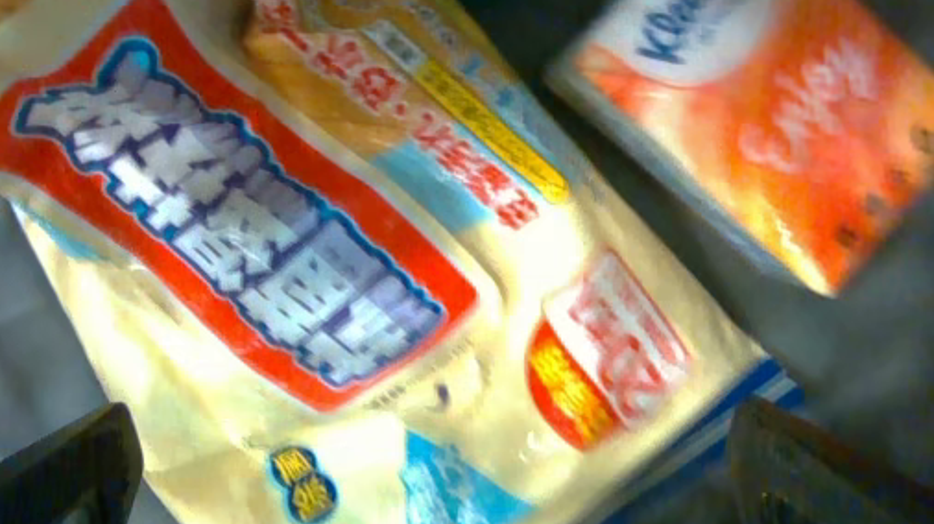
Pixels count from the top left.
1. What's the horizontal offset of the orange Kleenex pack at pixel (768, 109) from the tool tip in this view?
6.5 cm to the right
2. 9 cm forward along the gripper axis — would that still leave it short of the orange Kleenex pack at pixel (768, 109)?
No
3. Which one, up or down in the camera frame, makes the tool point straight at the orange Kleenex pack at pixel (768, 109)?
Up
